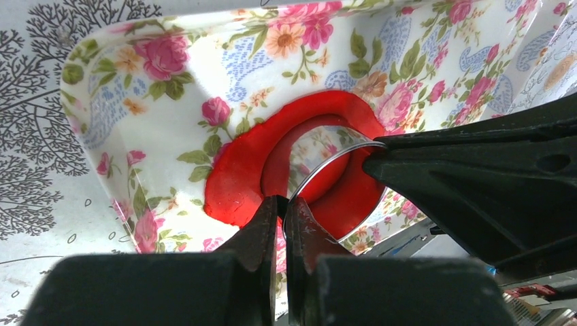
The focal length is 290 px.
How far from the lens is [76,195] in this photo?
4.63 inches

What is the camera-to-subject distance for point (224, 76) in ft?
0.385

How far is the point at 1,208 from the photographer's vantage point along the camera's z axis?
106 mm

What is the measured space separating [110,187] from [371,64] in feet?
0.442

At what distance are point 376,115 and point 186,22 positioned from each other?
12.3 centimetres

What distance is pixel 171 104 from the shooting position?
114 millimetres

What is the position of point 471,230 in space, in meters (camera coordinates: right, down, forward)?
(0.089, 0.032, 0.142)

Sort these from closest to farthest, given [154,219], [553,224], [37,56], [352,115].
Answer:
[37,56] → [553,224] → [154,219] → [352,115]

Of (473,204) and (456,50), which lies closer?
(473,204)

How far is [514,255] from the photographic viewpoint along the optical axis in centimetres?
12.8

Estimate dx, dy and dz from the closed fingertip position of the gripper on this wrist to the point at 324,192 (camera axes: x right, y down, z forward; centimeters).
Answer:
(2.3, -0.3, 2.9)

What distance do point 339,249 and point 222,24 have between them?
0.087 meters

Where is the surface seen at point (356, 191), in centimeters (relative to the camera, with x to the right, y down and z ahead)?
(3.9, 1.5, 17.3)

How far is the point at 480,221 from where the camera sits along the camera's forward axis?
0.138m

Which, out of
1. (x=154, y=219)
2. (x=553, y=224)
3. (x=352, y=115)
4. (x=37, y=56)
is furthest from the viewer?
(x=352, y=115)

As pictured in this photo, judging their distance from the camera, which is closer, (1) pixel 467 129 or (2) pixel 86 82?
(2) pixel 86 82

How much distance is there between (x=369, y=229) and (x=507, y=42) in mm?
178

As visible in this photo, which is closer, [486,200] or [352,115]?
[486,200]

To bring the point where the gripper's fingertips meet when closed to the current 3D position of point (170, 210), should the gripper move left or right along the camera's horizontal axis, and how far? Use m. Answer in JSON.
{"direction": "left", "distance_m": 0.057}

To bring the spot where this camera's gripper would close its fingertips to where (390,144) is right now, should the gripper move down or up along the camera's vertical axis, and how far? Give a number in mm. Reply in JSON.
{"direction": "up", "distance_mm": 30}

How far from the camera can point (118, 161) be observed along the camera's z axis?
0.372 ft

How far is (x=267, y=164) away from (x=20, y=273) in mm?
119

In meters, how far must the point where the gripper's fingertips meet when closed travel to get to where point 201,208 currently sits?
0.045

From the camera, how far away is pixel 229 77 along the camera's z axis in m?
0.119

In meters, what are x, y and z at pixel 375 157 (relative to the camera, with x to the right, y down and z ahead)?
(0.044, -0.004, 0.150)

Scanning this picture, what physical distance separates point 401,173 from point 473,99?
14.0 cm

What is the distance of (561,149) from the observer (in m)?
0.098
